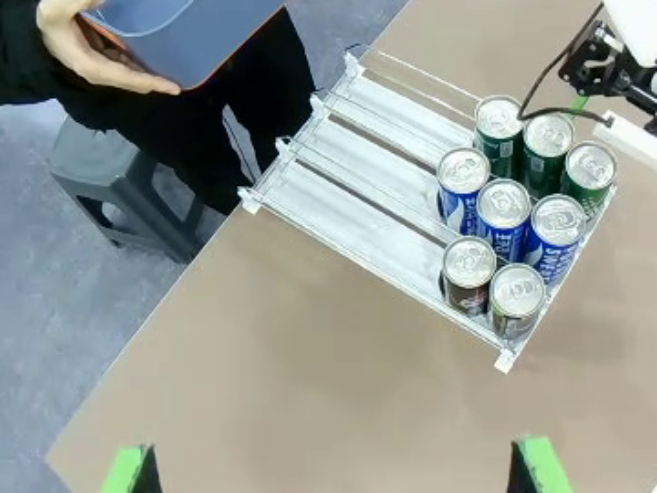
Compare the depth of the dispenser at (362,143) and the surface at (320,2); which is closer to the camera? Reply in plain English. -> The dispenser at (362,143) is in front.
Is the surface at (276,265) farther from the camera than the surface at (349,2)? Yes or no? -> no
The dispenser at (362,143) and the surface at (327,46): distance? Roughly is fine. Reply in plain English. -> Somewhere around 51 inches.
